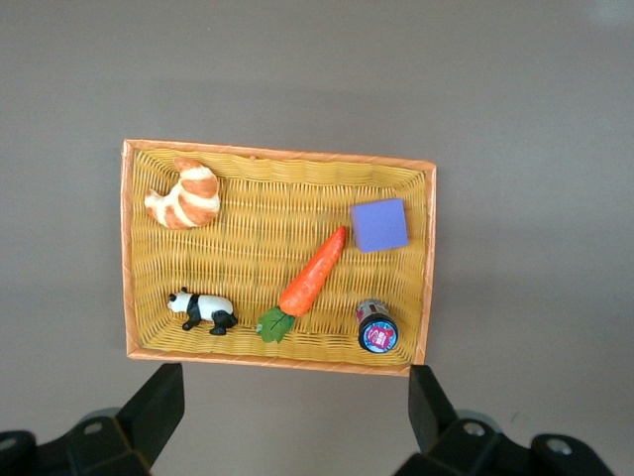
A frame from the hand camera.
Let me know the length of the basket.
39.7 cm
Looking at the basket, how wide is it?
28.0 cm
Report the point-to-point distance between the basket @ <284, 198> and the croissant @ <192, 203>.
12.5 cm
